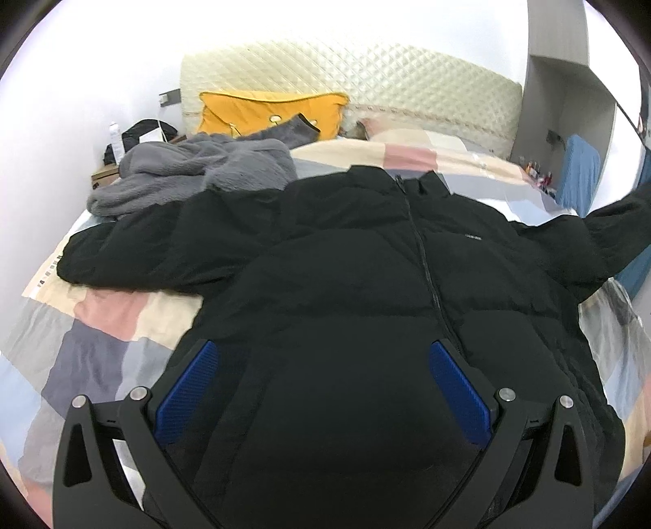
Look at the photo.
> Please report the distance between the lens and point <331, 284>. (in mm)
283 millimeters
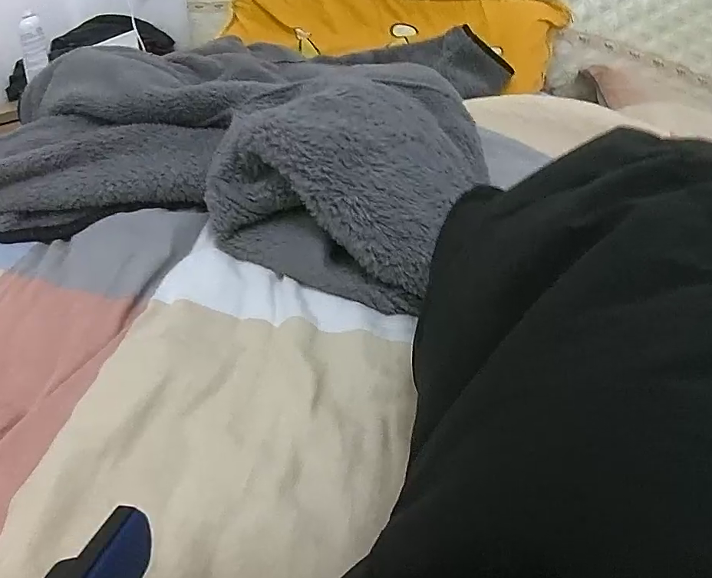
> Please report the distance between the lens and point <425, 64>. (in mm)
639 millimeters
